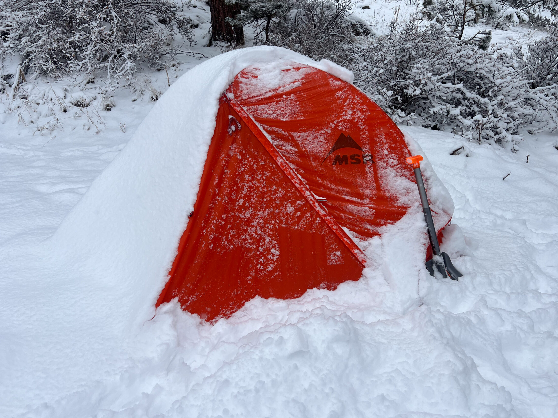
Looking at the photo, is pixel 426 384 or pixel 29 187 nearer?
pixel 426 384

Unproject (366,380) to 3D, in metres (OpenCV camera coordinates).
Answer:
(0.40, 0.77, 1.65)

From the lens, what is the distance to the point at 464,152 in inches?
164

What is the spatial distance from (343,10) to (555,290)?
22.8 feet

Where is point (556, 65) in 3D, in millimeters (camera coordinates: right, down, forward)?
(3986, -2069, 5180)

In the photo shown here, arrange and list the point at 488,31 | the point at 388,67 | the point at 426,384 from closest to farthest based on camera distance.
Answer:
the point at 426,384
the point at 388,67
the point at 488,31

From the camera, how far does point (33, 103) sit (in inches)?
235

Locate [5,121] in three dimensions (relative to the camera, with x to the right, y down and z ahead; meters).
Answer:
(-4.19, -1.34, 5.76)

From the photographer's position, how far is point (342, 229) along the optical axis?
2217 mm

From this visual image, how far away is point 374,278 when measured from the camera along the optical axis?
7.20ft

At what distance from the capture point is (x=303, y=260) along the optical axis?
2.20 m

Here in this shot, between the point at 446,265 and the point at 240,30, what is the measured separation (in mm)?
6453

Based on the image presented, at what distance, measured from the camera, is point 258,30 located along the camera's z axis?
26.4 ft

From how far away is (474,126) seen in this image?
4466 millimetres

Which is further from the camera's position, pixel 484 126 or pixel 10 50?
pixel 10 50

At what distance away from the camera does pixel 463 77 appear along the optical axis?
191 inches

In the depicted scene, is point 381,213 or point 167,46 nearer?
point 381,213

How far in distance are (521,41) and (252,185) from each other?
30.8ft

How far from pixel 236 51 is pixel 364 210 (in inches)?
50.3

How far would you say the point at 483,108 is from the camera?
15.5ft

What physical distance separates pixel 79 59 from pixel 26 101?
1.10 meters

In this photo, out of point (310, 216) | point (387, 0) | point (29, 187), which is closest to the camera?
point (310, 216)

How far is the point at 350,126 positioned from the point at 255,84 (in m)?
0.63
